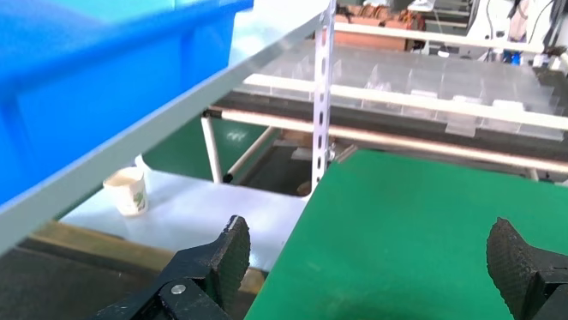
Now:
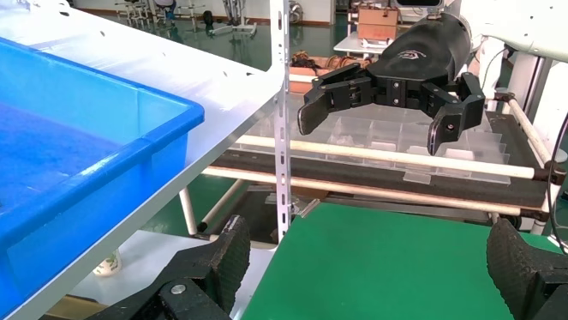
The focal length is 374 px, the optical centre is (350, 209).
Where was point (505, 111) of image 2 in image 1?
[555, 66]
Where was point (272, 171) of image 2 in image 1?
[307, 113]
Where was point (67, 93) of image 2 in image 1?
out of view
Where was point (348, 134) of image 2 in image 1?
[386, 81]
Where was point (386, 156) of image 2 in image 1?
[428, 105]
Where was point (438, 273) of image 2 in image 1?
[488, 225]
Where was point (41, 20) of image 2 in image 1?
out of view
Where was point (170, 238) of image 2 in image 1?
[197, 183]
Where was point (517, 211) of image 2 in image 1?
out of view
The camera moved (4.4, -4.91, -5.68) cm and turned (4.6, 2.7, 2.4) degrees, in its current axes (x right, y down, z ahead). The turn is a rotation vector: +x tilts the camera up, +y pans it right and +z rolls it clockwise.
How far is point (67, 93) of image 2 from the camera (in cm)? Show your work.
Match in image 1: out of view, so can't triangulate
Depth ≈ 36.5 cm
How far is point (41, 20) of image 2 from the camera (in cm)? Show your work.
Match in image 1: out of view, so can't triangulate
Depth ≈ 61.1 cm
